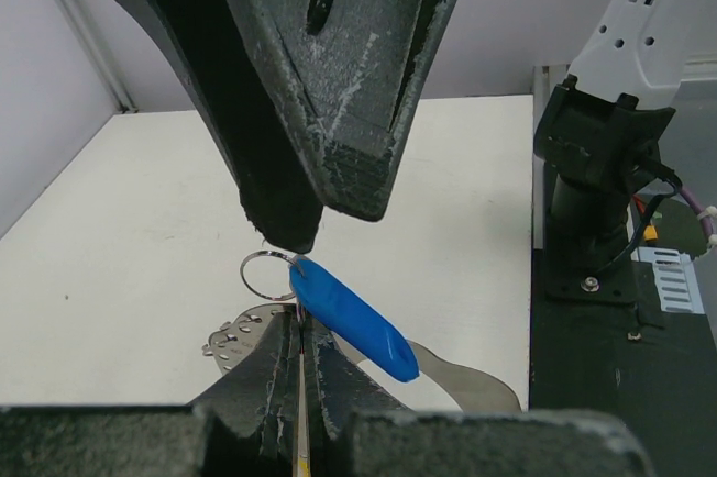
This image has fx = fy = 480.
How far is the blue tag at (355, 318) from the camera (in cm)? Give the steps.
Real size ≈ 1.1 cm
Edge pixels: (341, 336), (367, 304)
Size in the image = √((367 - 341)² + (336 - 304)²) = 41 px
Depth = focal length × real size / size in the image = 480 × 1.1 / 41 = 12.9 cm
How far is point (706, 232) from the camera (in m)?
0.426
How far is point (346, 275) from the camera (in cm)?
49.0
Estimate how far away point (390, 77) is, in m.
0.092
